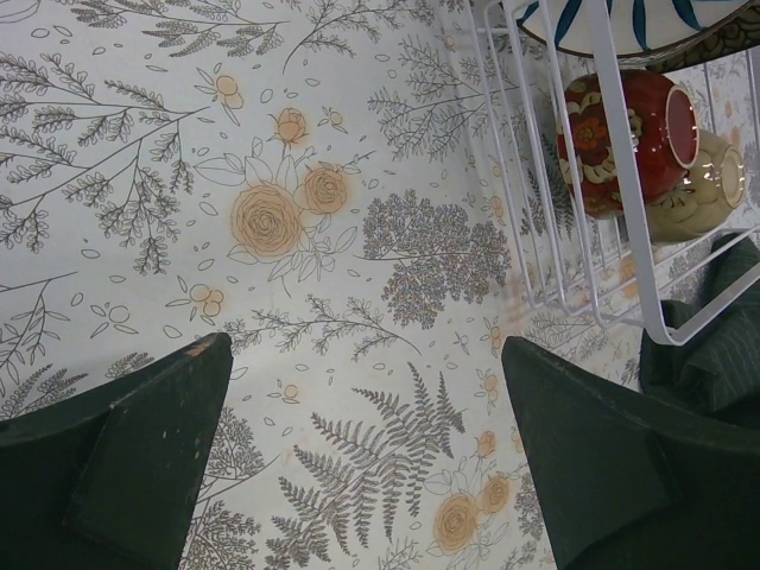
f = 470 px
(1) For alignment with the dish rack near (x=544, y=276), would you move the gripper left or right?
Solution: right
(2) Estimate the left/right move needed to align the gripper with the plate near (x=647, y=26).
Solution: 180 mm to the right
